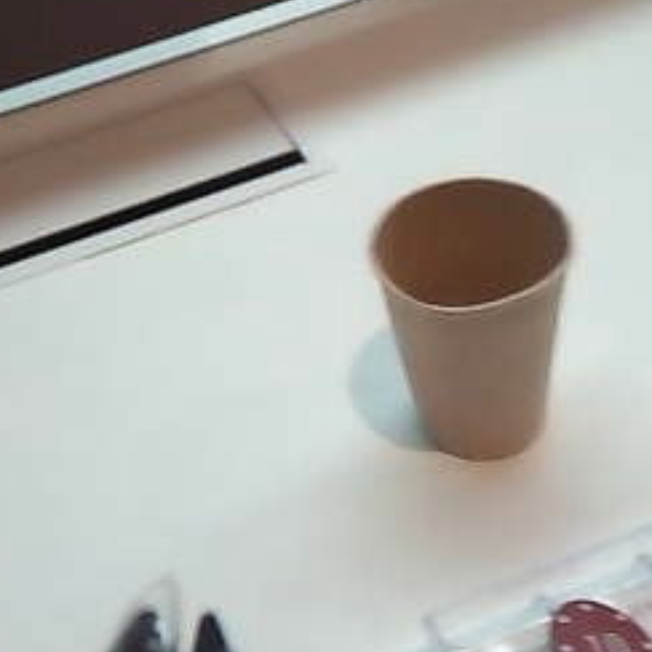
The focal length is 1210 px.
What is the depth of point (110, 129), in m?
0.69
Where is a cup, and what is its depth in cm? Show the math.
Location: (471, 252)
Edge pixels: (441, 446), (481, 179)
Size in pixels = √((481 - 441)² + (446 - 179)²) = 270 px
Actual size ≈ 10.6 cm
Depth = focal length · actual size / size in pixels = 1210 · 10.6 / 270 = 47.5 cm
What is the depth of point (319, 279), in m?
0.57
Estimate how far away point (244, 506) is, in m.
0.47
